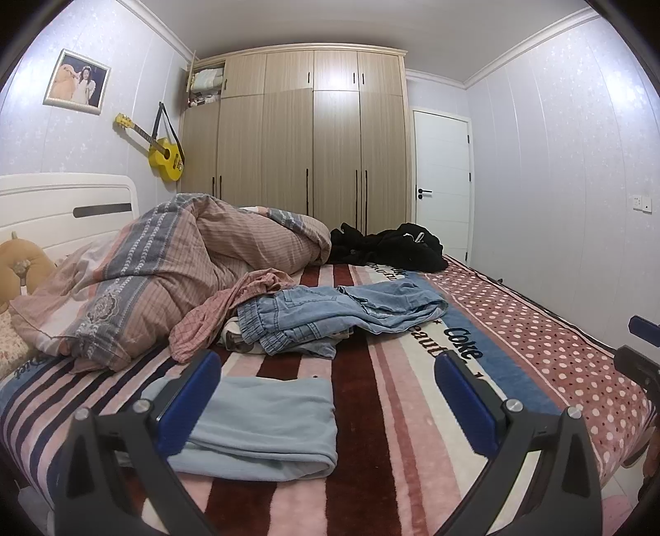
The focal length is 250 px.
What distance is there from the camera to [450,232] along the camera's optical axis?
2750 mm

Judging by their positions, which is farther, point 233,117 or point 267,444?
point 233,117

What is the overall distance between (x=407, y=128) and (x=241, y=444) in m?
2.41

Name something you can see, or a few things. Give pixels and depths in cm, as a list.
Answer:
- folded light-blue garment (268,429): 27.4 cm
- pink checked cloth (203,324): 51.0 cm
- striped bed blanket (404,412): 31.3 cm

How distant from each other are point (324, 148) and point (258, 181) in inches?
24.78

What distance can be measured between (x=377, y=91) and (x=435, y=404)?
94.40 inches

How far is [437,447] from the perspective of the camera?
0.24 meters

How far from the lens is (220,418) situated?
27.9 centimetres

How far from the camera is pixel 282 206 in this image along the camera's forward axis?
6.772ft

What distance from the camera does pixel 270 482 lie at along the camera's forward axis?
0.684 ft

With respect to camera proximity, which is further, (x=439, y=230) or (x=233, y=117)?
(x=439, y=230)

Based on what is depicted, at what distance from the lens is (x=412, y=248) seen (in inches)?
42.31

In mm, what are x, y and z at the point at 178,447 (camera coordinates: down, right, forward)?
(59, -52, 61)

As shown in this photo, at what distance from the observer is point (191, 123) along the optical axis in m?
1.80

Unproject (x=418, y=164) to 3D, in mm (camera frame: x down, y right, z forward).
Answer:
(-1269, 1014, 2500)

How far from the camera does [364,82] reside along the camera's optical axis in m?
1.76

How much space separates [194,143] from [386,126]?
1753 millimetres

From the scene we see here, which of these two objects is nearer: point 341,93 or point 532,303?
point 532,303
